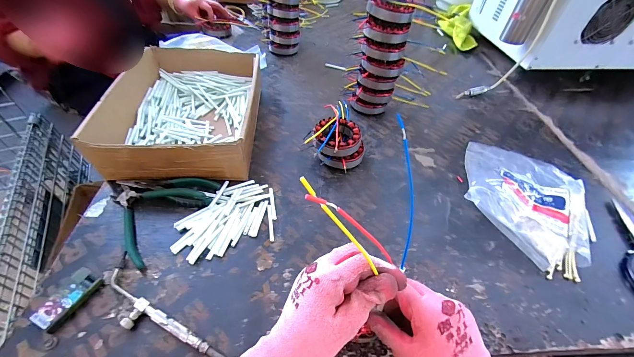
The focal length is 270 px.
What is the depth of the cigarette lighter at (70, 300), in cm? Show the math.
Opposite edges: (92, 273), (38, 327)
True size ≈ 9.1 cm
Size in pixels = √((92 − 38)² + (327 − 273)²) = 76 px
Distance from the camera = focal length × true size ÷ size in pixels = 270 × 9.1 ÷ 76 = 32.3 cm
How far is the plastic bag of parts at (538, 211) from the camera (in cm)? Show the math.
Opposite edges: (468, 142), (590, 264)
True size ≈ 29.1 cm
Size in pixels = √((590 − 468)² + (264 − 142)²) = 173 px
Distance from the camera = focal length × true size ÷ size in pixels = 270 × 29.1 ÷ 173 = 45.4 cm
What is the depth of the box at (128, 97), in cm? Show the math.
Opposite edges: (73, 133), (255, 132)
True size ≈ 35.7 cm
Size in pixels = √((255 − 73)² + (133 − 132)²) = 182 px
Distance from the camera = focal length × true size ÷ size in pixels = 270 × 35.7 ÷ 182 = 53.0 cm
